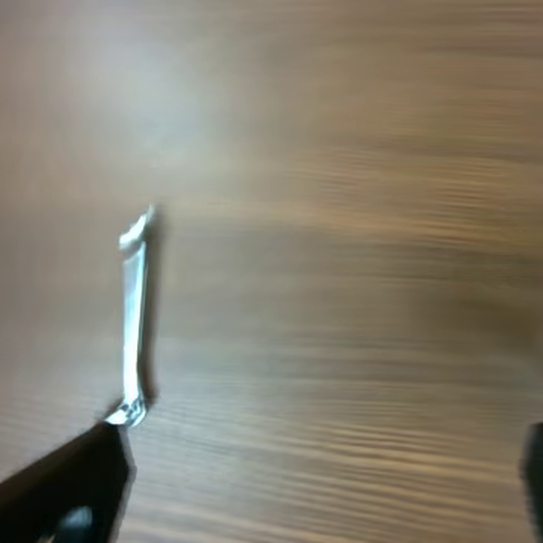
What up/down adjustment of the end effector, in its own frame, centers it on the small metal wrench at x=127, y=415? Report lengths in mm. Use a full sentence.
The gripper's vertical error to the small metal wrench at x=127, y=415, expressed in its own frame, is 148 mm down.
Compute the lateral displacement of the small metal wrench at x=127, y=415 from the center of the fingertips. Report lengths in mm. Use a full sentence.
The off-center distance of the small metal wrench at x=127, y=415 from the gripper centerline is 130 mm to the left.
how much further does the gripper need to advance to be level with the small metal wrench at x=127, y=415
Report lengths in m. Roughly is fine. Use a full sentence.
Along the gripper's pointing direction, the small metal wrench at x=127, y=415 lies ahead of the fingertips by 0.17 m.
